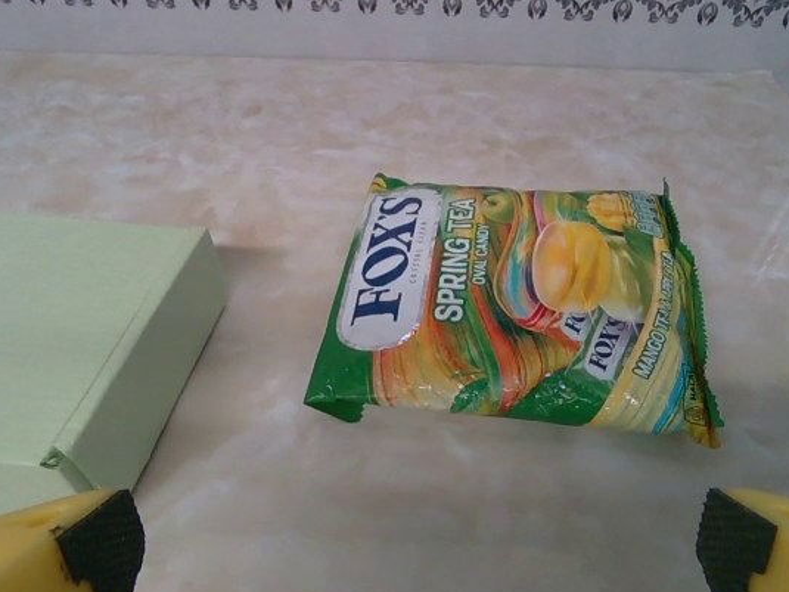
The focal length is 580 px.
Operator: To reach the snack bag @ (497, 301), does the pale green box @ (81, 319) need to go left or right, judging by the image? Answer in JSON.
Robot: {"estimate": "right"}
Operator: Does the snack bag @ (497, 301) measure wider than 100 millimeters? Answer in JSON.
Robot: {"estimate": true}
